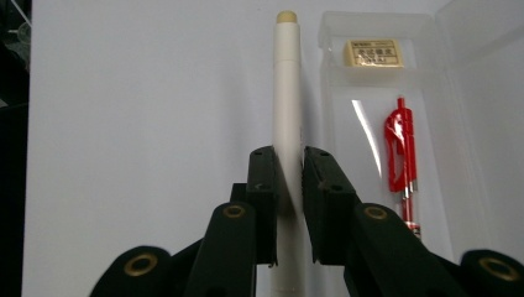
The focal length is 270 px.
**Question:** How long is the small eraser located at x=376, y=52, as best you can tell? Answer in cm. Just the number.
**Answer:** 3

**Question:** What is the distance between the white stick located at x=288, y=272 and the red pen located at x=399, y=133, measured point to point? Answer in cm. Just the number.
**Answer:** 11

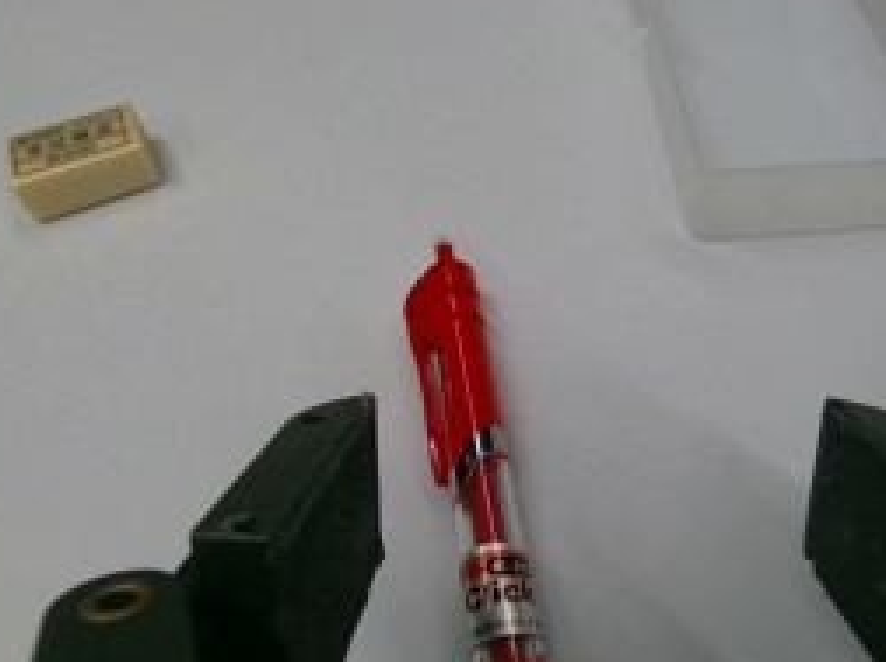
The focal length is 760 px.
**Question:** What is the distance between the box located at x=859, y=89 and the eraser located at x=82, y=162, measured point to point? Answer in cm. Just the number.
**Answer:** 20

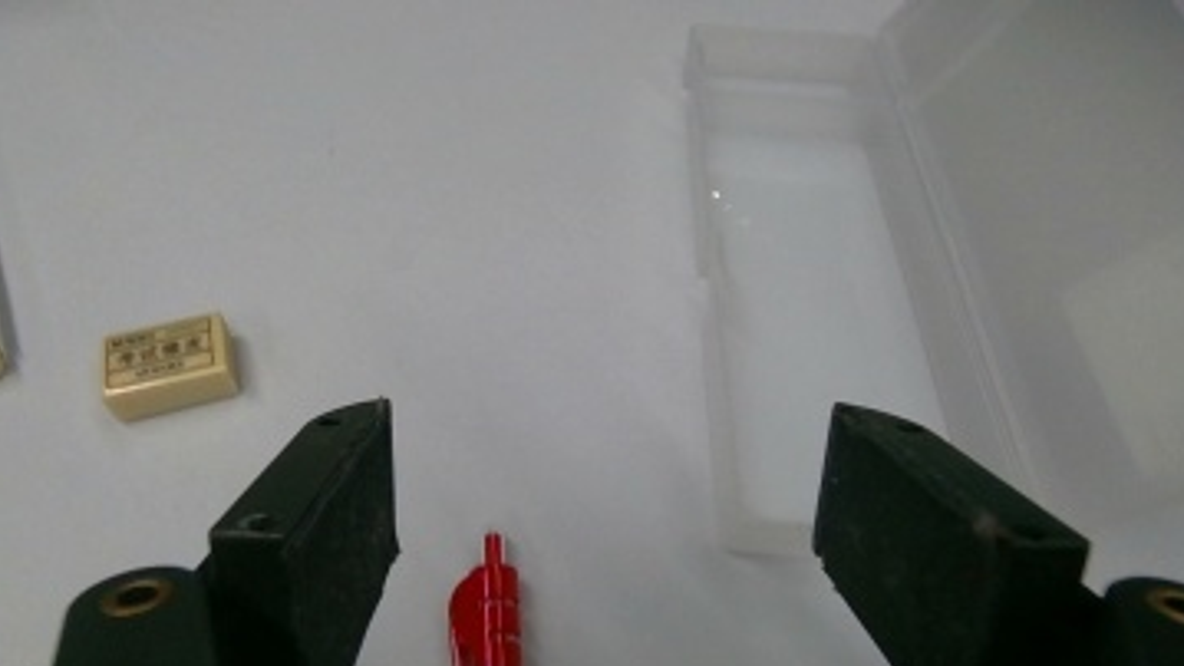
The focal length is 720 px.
**Question:** What is the distance between the eraser located at x=166, y=361 and the box located at x=967, y=166, measured point to point? Answer in cm. Just the number.
**Answer:** 26

